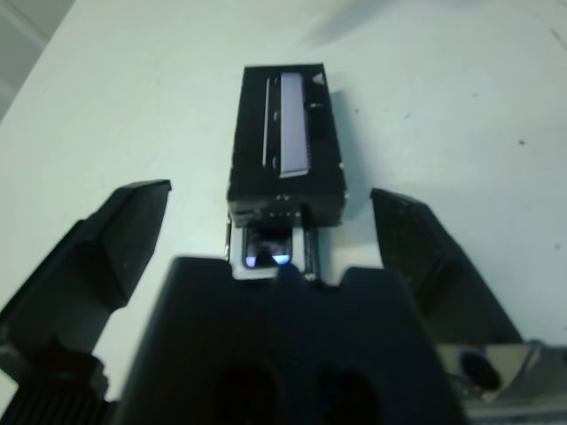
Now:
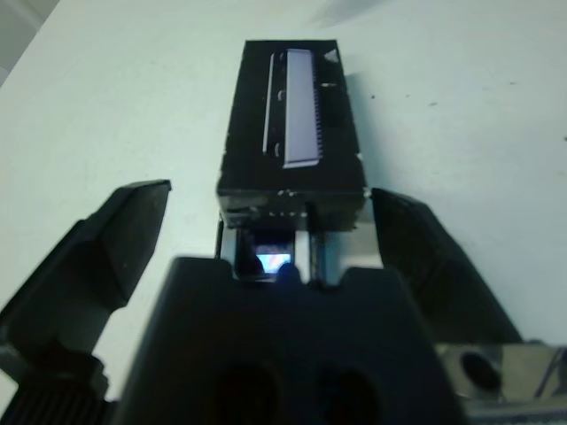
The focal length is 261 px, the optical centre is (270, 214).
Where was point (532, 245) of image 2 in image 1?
[491, 232]
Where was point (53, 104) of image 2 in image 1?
[70, 123]
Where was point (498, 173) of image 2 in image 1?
[463, 172]
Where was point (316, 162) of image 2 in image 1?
[306, 172]
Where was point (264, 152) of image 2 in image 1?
[264, 165]
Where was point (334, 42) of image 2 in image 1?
[321, 65]
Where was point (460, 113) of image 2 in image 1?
[431, 122]
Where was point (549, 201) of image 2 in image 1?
[507, 194]
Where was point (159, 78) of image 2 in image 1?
[168, 97]
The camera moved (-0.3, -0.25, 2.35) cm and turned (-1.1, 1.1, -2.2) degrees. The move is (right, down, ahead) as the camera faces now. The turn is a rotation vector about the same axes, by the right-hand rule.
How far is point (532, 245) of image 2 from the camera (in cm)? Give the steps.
Match in image 1: (491, 232)
Lens distortion: too large to triangulate
Depth by eye: about 10.7 cm
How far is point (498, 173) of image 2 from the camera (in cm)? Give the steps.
Match in image 1: (463, 172)
Lens distortion: small
Corrected for the turn = (463, 172) rotated by (1.1, -1.1, 2.2) degrees = (457, 175)
Parallax in x = 457 - 498 = -41 px
Pixels from centre = 457 - 270 = 187 px
Depth = (focal length * move right - pixels from centre * move ahead) / parallax = (261 * (-0.3) - 187 * 2.35) / (-41) = (-78.3 - 439.45) / (-41) = -517.75 / (-41) = 12.6 cm
